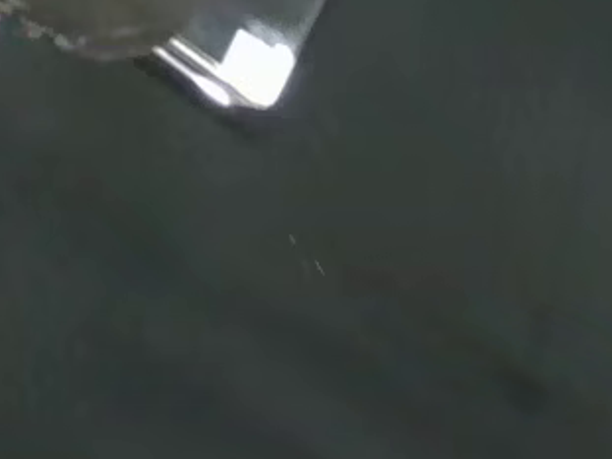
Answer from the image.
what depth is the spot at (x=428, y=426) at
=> 422 mm.
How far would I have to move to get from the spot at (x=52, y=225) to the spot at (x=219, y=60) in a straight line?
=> 91 mm.
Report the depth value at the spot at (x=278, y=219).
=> 416 mm.
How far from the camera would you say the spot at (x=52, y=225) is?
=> 371 mm.
